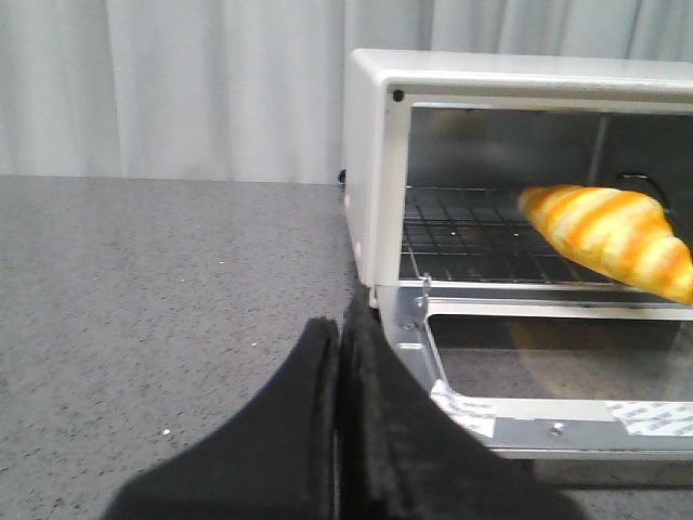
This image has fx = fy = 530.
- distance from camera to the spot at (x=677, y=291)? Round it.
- Maybe 35 cm.
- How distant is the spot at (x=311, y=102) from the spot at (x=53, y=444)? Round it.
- Close to 55 cm.
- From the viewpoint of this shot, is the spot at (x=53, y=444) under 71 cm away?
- Yes
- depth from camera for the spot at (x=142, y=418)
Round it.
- The camera is 33 cm from the spot at (x=142, y=418).
